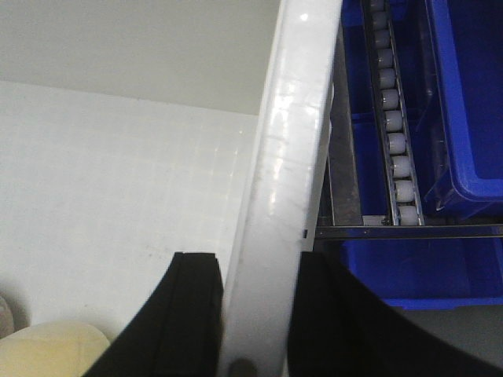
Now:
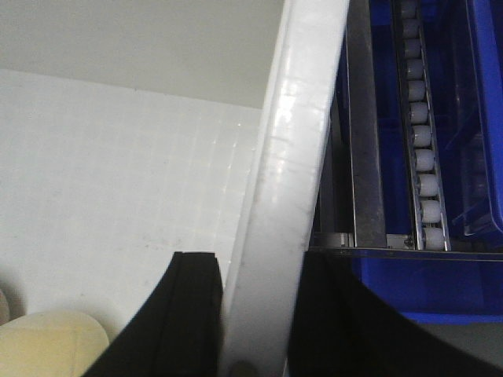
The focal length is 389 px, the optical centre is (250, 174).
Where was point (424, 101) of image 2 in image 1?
[395, 88]
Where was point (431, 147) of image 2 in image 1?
[402, 130]
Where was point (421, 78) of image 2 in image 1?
[391, 67]
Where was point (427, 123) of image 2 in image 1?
[398, 108]
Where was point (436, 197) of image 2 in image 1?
[409, 177]
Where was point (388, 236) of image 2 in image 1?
[365, 217]
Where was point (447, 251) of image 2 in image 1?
[420, 226]
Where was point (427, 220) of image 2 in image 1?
[401, 199]
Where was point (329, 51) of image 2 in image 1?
moved
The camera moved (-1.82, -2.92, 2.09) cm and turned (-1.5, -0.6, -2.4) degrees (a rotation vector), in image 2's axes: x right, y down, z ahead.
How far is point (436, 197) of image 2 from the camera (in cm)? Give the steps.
In image 1: (409, 177)
Lens distortion: small
With the camera's turn undone = (409, 177) rotated by (1.5, 0.6, 2.4) degrees = (414, 174)
Shift in y = 174 - 197 = -23 px
Pixels from centre = 174 - 174 = 0 px
Depth = (focal length × move down - pixels from centre × move ahead) / shift = (389 × (-2.92) - 0 × 2.09) / (-23) = (-1135.88 - 0) / (-23) = -1135.88 / (-23) = 49.4 cm
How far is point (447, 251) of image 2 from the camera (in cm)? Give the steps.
In image 1: (420, 226)
Lens distortion: small
With the camera's turn undone = (420, 226) rotated by (1.5, 0.6, 2.4) degrees = (422, 223)
Shift in y = 223 - 251 = -28 px
Pixels from centre = 223 - 174 = 49 px
Depth = (focal length × move down - pixels from centre × move ahead) / shift = (389 × (-2.92) - 49 × 2.09) / (-28) = (-1135.88 - 102.41) / (-28) = -1238.29 / (-28) = 44.2 cm
